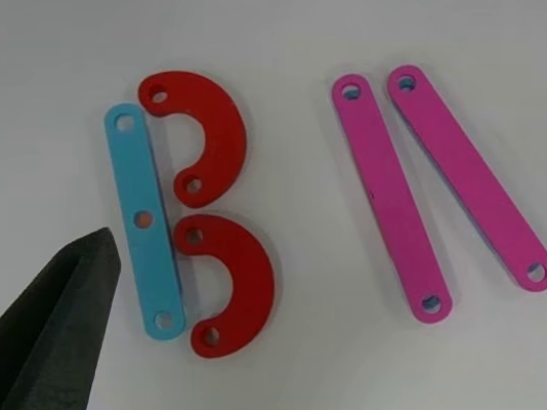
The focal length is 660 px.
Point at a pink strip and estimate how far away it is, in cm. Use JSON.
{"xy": [501, 222], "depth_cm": 32.4}
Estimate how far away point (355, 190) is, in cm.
33.6
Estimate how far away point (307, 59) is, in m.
0.345
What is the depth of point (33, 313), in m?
0.097
